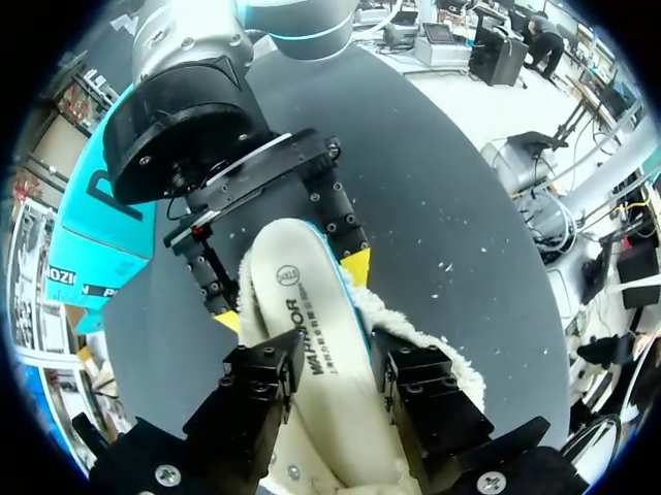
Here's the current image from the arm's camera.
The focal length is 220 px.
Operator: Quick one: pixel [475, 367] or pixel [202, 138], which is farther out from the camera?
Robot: pixel [475, 367]
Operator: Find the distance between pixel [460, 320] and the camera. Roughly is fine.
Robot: 15 cm
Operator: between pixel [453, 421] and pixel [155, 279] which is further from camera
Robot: pixel [155, 279]
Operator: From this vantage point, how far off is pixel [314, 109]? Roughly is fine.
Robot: 23 cm
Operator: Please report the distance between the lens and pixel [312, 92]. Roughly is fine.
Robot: 24 cm
